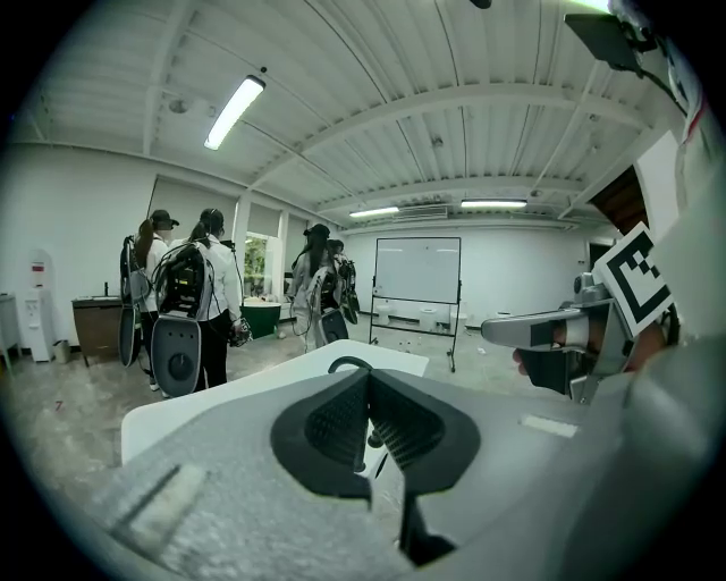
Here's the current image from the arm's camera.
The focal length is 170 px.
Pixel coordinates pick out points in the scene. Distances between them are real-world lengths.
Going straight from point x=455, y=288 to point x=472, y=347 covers 4ft.
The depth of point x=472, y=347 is 8ft.
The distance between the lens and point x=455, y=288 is 7ft.
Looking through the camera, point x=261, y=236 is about 10ft away.
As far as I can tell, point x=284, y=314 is 12ft from the camera.
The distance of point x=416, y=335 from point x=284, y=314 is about 9ft.
